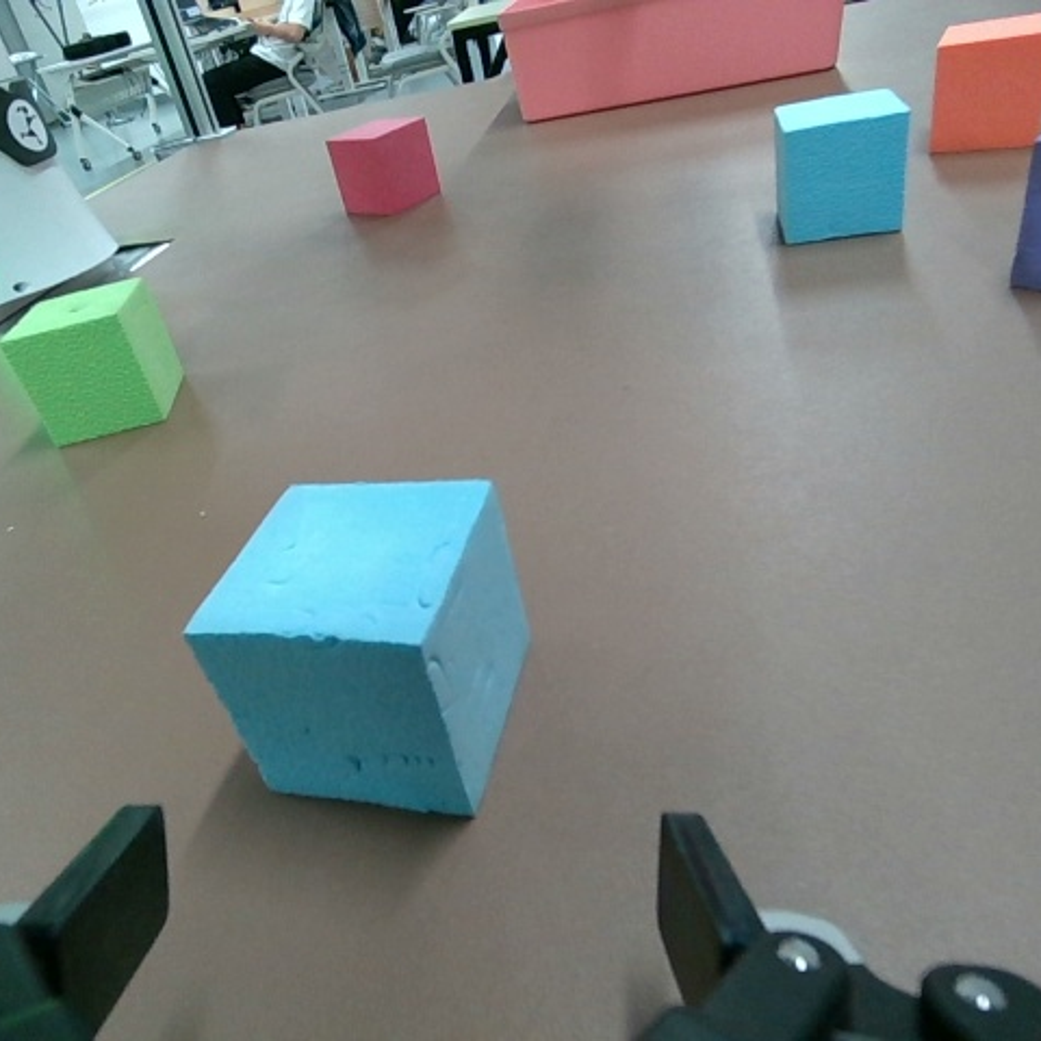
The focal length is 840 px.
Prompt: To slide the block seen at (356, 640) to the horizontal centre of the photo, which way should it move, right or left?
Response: right

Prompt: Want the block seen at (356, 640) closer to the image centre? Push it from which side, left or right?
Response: left

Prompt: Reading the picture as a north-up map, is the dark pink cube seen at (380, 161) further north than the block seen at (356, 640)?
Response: yes

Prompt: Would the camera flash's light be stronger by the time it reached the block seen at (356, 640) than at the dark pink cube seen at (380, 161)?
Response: yes

